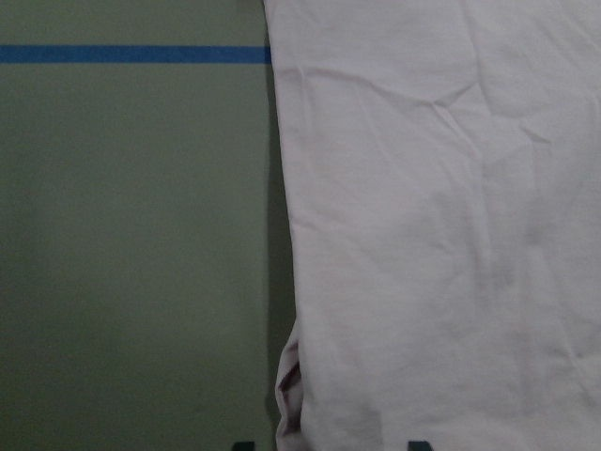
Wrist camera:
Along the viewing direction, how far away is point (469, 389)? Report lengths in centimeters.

19.4 centimeters

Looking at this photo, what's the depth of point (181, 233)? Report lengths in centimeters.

19.6 centimeters

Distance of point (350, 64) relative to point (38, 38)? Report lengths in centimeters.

15.5 centimeters

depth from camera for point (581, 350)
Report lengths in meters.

0.204 meters

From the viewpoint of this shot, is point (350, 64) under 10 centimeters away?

No

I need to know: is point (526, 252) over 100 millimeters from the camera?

Yes

